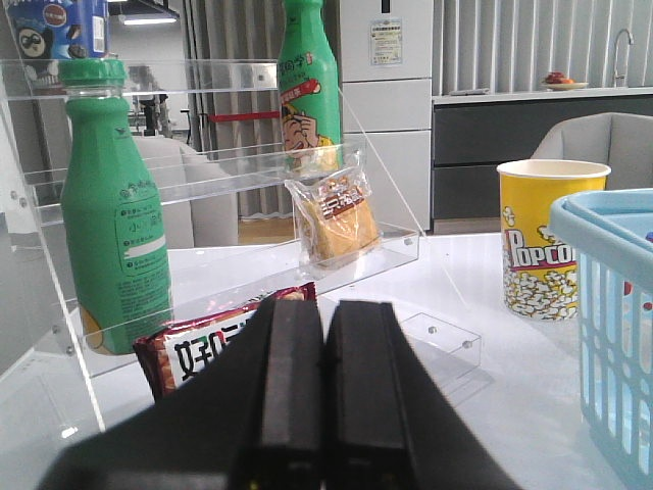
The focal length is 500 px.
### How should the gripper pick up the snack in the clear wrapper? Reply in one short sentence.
Grip it gently so that the food inside isn't crushed.

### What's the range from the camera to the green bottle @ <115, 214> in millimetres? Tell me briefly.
Close to 339 millimeters.

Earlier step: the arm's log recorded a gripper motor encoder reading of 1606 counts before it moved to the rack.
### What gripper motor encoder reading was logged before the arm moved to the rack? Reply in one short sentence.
The logged encoder reading was 1606 counts.

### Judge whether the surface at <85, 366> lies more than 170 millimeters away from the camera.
yep

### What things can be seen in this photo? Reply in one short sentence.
There are green bottles, a clear rack, packaged snacks, a blue can, a popcorn bucket and a light blue basket on a white table.

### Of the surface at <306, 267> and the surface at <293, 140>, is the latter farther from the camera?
yep

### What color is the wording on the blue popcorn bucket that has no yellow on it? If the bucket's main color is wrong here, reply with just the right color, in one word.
Yellow

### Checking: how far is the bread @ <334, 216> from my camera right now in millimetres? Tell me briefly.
489 millimeters or so.

